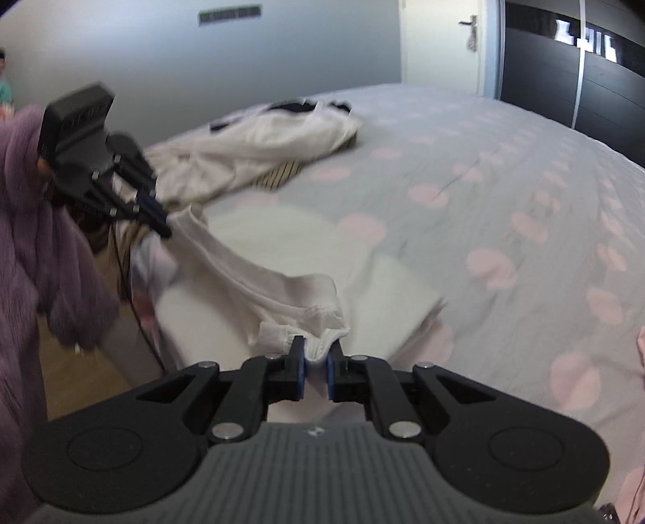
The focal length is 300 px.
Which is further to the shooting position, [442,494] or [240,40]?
[240,40]

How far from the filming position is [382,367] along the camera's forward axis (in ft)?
0.295

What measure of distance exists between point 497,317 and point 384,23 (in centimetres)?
280.4

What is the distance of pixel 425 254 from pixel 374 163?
0.279 meters

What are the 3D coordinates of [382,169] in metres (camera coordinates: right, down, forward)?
(0.120, -0.190, 0.534)

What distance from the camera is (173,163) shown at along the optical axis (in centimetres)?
55.4

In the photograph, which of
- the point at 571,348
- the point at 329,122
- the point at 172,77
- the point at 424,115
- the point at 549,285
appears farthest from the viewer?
the point at 172,77

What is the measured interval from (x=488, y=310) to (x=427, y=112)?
0.860m

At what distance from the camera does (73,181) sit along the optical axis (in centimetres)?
21.5

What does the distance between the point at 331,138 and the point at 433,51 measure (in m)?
2.447

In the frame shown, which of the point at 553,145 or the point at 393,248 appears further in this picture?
the point at 553,145

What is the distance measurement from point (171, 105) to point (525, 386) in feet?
6.383

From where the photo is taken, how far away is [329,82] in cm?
200.7

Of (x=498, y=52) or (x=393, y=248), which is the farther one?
(x=498, y=52)

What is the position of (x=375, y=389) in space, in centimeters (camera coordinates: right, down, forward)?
(1.5, 3.1, 7.4)

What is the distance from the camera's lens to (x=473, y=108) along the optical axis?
3.217ft

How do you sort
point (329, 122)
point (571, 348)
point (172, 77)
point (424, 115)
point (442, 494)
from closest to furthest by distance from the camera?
point (442, 494) → point (571, 348) → point (329, 122) → point (424, 115) → point (172, 77)

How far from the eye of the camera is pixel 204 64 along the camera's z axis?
1.409 meters

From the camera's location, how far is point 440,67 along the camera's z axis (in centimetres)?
207.1

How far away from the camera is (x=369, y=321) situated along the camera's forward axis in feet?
0.758

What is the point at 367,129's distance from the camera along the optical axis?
2.390ft

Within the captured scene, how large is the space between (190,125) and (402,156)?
60.22 inches

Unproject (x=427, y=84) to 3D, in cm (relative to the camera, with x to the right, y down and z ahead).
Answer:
(101.3, -174.3, 228.8)
